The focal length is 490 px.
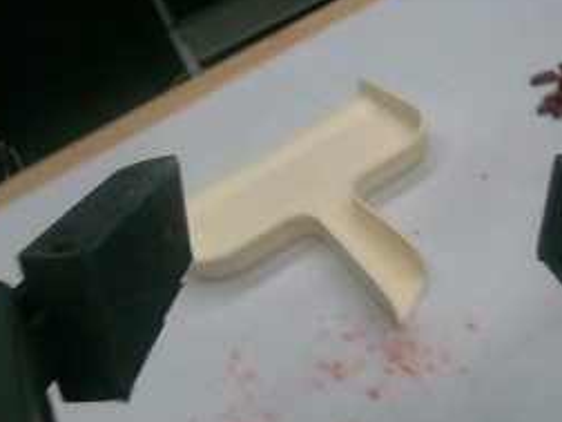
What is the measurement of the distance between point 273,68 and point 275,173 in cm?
16.1

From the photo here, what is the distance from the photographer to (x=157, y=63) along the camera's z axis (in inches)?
69.89

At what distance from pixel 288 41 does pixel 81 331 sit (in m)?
0.498

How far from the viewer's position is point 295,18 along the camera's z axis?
77.68 inches

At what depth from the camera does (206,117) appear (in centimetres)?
42.4

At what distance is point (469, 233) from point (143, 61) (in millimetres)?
1711

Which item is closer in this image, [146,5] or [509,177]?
[509,177]

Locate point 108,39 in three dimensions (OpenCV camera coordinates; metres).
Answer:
(-0.570, -0.574, 1.699)

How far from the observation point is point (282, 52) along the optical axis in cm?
51.3

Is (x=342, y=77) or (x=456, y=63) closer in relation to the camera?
(x=456, y=63)

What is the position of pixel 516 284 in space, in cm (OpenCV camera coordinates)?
(10.6, 3.3, 20.8)

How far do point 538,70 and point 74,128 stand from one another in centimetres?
184.0

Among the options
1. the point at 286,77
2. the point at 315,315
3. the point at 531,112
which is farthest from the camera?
the point at 286,77

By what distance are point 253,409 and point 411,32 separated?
13.58 inches

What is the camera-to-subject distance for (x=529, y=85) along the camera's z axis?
12.10 inches

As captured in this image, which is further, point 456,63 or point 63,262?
point 456,63

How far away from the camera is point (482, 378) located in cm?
18.4

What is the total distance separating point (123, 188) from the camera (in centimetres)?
9.2

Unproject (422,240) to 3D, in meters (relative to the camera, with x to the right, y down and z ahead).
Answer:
(0.074, 0.015, 0.245)

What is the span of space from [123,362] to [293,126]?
0.305 m

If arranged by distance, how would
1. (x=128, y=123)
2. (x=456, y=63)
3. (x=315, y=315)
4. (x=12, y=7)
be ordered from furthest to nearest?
(x=12, y=7), (x=128, y=123), (x=456, y=63), (x=315, y=315)

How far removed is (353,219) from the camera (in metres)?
0.274

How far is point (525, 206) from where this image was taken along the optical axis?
0.237m
